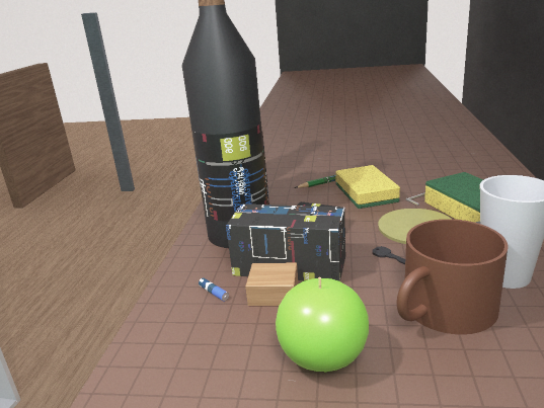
(1) the bottle @ (x=224, y=116) further from lens than the mug @ (x=449, y=284)
(Y/N)
Solution: Y
(2) Find the depth of the cup @ (x=518, y=220). Measure in cm.
Solution: 46.4
(3) Does the camera see the key @ (x=386, y=253) from a shorter distance than the surface at (x=481, y=321)? (Y/N)
Solution: N
(4) Which is nearer to us in this shot, the surface at (x=497, y=322) or the surface at (x=52, y=341)?
Solution: surface at (x=497, y=322)
